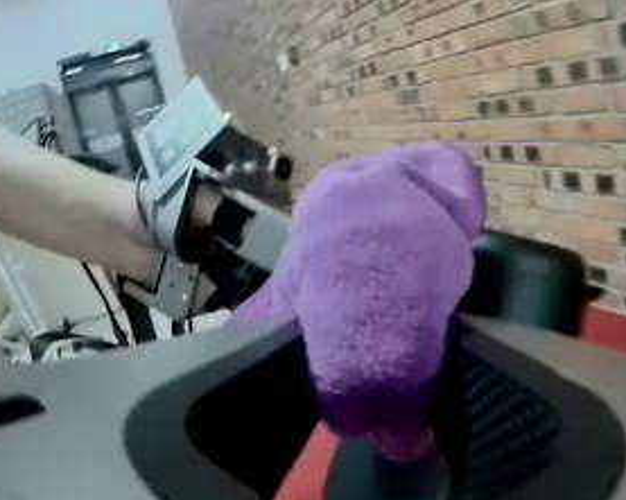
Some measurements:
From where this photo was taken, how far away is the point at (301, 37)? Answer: It's 1422 mm away.
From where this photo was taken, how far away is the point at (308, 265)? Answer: It's 103 mm away.
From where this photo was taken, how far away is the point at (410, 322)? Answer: It's 96 mm away.
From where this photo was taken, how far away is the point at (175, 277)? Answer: It's 236 mm away.
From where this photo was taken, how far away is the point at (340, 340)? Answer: It's 98 mm away.
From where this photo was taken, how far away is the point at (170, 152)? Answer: It's 219 mm away.
